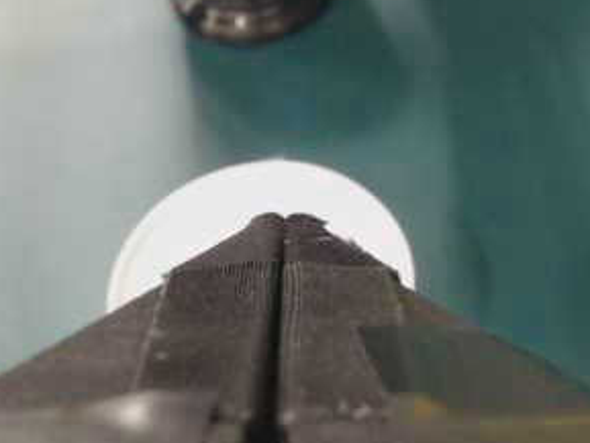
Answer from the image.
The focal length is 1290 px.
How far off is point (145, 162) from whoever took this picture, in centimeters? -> approx. 43.6 cm
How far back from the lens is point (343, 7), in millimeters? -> approx. 469 mm
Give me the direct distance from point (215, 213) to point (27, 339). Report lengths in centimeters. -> approx. 8.7 cm
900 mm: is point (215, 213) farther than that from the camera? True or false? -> false
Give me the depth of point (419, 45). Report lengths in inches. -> approx. 17.9 in
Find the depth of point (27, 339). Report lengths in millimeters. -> approx. 399 mm
